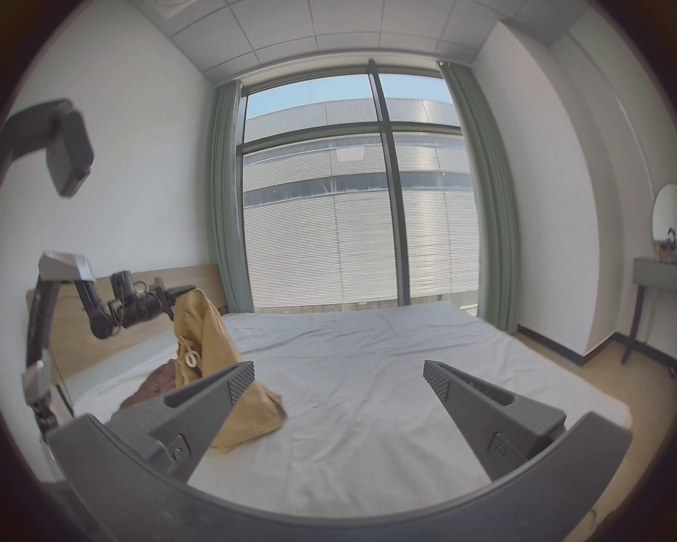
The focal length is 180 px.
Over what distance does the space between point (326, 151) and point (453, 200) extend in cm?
124.6

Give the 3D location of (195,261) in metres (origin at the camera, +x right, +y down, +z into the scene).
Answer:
(-1.220, -0.086, 1.324)

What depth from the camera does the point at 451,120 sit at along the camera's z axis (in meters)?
1.32

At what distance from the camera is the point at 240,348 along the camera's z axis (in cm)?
88.2

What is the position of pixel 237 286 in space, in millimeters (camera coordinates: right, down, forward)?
(-892, 136, 1503)

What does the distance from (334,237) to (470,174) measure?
137.4cm

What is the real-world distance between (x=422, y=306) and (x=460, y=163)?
4.503 feet

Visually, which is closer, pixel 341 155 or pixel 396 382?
pixel 396 382

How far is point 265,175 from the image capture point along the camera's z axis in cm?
158.8

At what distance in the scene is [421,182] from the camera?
141.1cm

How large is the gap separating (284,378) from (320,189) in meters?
1.48

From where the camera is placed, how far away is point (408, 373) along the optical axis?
0.60 m

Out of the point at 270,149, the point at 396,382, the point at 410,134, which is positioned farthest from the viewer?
the point at 270,149

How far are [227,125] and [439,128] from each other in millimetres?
2068

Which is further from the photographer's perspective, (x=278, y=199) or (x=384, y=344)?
(x=278, y=199)

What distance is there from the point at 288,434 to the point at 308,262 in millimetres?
1338

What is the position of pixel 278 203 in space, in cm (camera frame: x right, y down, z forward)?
(-55.2, -62.8, 159.4)

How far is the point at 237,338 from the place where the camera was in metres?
1.01

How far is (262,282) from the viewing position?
5.381 feet

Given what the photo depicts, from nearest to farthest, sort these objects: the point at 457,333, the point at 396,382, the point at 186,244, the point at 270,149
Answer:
the point at 396,382 → the point at 457,333 → the point at 186,244 → the point at 270,149

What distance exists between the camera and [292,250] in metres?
1.61

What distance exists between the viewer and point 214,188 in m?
1.40

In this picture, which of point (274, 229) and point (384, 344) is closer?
point (384, 344)
